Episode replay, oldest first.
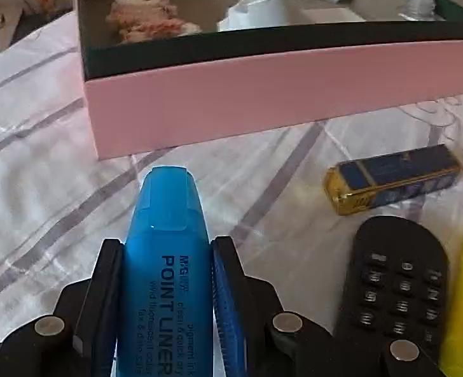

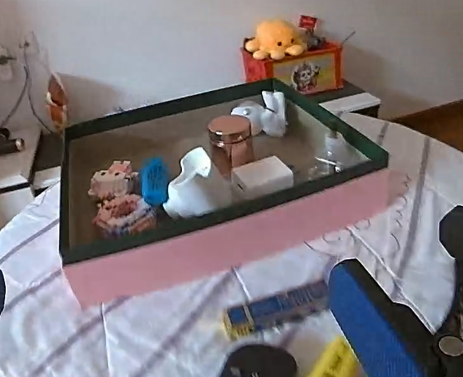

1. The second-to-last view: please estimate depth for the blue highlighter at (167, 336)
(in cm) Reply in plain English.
Estimated at 9.3 cm.
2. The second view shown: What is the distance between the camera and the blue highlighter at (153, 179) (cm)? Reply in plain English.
I'd say 36.8 cm.
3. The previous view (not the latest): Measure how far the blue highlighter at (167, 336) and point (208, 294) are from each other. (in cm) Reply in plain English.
Approximately 1.7 cm.
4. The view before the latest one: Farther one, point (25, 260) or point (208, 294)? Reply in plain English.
It's point (25, 260).
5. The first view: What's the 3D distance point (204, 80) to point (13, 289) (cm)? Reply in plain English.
approx 12.3 cm
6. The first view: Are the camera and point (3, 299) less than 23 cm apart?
Yes.
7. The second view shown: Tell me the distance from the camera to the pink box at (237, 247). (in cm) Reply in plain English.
Estimated at 30.2 cm.
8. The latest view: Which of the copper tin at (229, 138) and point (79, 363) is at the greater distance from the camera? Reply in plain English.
The copper tin at (229, 138) is more distant.
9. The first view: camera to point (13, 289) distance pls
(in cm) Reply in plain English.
Somewhere near 12.8 cm.
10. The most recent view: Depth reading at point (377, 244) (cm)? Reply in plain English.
That's 31.4 cm.
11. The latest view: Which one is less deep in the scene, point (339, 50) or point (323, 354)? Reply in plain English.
Point (323, 354) is closer.
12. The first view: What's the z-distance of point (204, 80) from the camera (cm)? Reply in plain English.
Maybe 17.7 cm.
